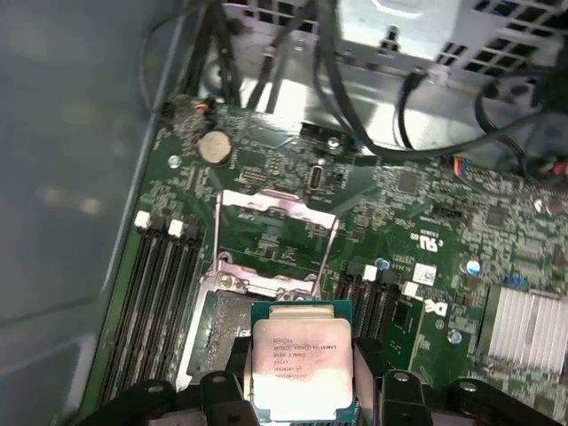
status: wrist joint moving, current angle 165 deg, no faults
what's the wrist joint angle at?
165 deg

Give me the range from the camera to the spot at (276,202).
21.9 cm

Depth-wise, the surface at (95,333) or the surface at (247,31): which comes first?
The surface at (95,333)

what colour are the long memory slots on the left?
black

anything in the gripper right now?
a CPU

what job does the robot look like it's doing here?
It looks like it's installing or removing a CPU at a motherboard socket.

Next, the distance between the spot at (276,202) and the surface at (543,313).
17.3 cm

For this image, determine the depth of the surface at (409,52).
14.3 cm

